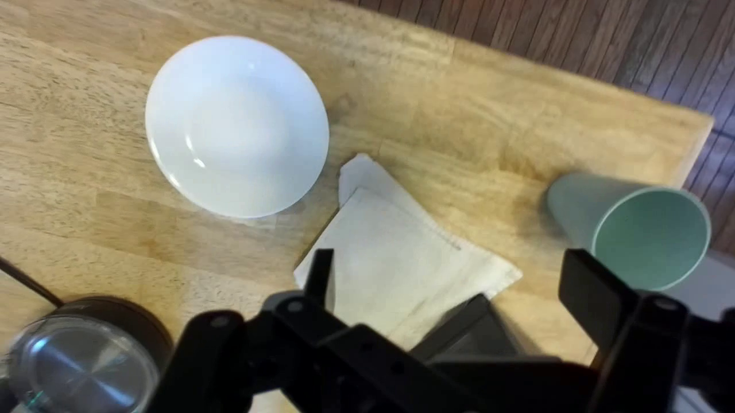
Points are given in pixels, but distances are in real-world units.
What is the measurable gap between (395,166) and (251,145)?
0.144m

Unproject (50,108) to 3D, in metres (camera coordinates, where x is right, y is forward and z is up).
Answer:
(-0.308, 0.407, 0.098)

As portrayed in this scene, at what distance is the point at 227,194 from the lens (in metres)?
0.427

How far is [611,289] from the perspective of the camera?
127mm

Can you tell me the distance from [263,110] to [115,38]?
148 millimetres

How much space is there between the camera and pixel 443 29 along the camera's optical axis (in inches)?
47.53

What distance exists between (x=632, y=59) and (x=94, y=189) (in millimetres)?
1386

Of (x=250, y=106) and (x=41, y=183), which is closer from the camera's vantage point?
(x=250, y=106)

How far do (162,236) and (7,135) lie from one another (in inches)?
6.81

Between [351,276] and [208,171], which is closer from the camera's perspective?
[208,171]

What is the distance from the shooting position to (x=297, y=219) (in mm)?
445

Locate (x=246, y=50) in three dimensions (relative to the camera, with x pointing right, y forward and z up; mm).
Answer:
(-113, 385, 145)

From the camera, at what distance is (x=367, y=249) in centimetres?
45.2

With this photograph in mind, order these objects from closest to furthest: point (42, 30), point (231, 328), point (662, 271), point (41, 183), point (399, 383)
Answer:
point (399, 383) < point (231, 328) < point (662, 271) < point (42, 30) < point (41, 183)

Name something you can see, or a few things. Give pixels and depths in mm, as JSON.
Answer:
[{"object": "kettle", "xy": [85, 364], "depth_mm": 427}]

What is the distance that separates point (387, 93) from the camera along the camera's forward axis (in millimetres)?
406

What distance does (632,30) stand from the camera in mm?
1211

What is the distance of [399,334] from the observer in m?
0.485
